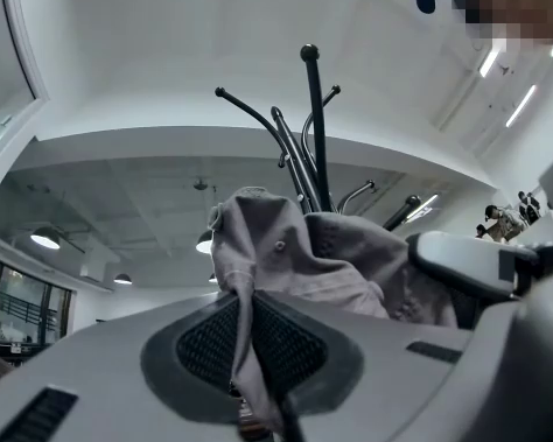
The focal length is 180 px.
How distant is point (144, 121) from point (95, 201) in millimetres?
3058

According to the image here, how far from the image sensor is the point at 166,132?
730 mm

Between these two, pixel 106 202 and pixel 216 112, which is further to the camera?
pixel 106 202

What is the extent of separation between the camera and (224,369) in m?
0.081

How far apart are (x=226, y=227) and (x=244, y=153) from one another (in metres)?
0.979

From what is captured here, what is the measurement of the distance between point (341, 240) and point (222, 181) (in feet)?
8.942

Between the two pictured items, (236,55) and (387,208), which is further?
(387,208)

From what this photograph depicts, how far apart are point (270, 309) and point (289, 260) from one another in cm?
4.6

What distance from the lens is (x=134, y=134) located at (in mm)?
670

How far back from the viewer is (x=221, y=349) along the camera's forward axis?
0.269 ft

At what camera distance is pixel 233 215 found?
0.405 feet

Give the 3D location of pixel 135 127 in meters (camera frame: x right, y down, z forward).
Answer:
(-0.700, -0.476, 0.644)

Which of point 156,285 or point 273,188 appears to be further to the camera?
point 156,285

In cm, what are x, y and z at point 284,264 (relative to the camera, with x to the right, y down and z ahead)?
(0.6, 3.3, 13.4)

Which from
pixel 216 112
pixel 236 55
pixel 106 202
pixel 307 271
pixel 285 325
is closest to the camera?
pixel 285 325

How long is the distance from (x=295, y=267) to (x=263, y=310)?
4.5cm

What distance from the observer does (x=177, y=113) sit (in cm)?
76.5

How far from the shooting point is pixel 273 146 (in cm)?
100.5

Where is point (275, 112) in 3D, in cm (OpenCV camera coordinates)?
(0.6, -27.6, 40.5)

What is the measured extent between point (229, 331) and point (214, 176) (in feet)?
8.799

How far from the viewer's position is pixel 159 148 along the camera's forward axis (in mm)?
794

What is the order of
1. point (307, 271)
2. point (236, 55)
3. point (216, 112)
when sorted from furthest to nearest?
point (236, 55)
point (216, 112)
point (307, 271)

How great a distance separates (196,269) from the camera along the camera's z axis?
5174 mm
